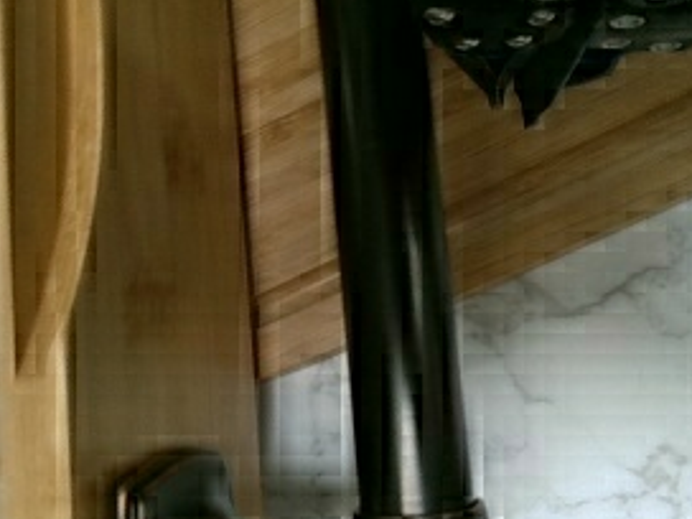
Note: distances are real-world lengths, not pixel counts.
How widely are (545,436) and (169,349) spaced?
11.5cm

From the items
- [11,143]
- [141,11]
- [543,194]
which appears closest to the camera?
[11,143]

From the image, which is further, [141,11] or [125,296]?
[141,11]

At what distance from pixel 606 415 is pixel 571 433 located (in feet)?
0.036

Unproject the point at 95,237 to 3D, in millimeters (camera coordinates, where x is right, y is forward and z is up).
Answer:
(-45, 143, 4)

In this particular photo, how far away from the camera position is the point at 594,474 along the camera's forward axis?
0.220 metres

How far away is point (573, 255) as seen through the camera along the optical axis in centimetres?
22.5

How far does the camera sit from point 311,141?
228 millimetres

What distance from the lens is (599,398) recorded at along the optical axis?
22.2 cm

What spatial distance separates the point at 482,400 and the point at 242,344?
0.072m

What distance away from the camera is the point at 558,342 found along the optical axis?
8.85 inches

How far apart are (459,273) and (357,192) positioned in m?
0.074

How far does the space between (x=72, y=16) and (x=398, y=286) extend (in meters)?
0.082

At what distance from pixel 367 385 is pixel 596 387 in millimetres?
101

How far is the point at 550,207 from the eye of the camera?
8.49 inches

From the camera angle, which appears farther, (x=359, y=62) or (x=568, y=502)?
(x=568, y=502)

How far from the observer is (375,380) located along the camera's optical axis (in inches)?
5.75

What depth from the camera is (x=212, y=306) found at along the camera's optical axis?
192 millimetres

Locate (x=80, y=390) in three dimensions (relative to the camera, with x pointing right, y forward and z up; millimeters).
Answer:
(-44, 132, -22)

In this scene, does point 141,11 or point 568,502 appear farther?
point 568,502

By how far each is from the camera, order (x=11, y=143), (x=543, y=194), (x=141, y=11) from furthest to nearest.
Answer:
1. (x=543, y=194)
2. (x=141, y=11)
3. (x=11, y=143)

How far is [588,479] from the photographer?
0.221 metres

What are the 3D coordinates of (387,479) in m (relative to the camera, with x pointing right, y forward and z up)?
(0.008, 0.142, -0.040)
